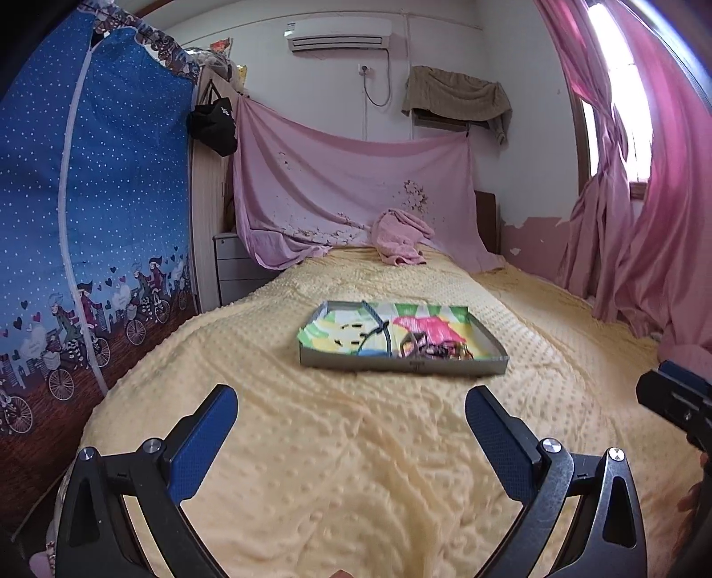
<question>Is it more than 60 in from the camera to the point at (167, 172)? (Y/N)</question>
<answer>N</answer>
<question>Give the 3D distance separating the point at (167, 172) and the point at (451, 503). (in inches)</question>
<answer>Approx. 51.8 in</answer>
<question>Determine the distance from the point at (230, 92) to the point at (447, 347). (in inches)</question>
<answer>Approx. 79.1 in</answer>
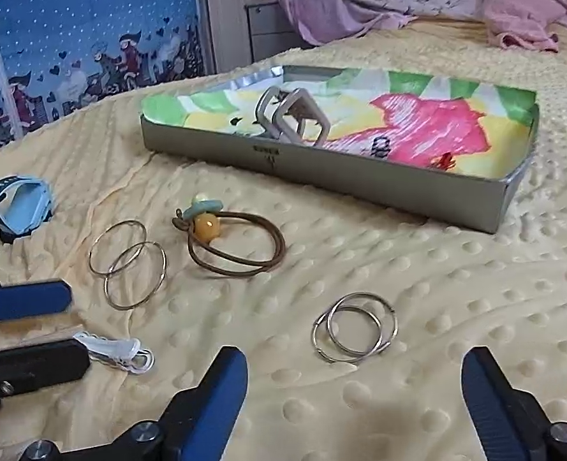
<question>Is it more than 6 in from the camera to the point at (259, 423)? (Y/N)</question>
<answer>N</answer>
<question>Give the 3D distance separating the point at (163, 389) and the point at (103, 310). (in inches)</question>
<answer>Approx. 2.9 in</answer>
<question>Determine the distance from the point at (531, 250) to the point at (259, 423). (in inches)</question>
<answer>Approx. 6.7 in</answer>
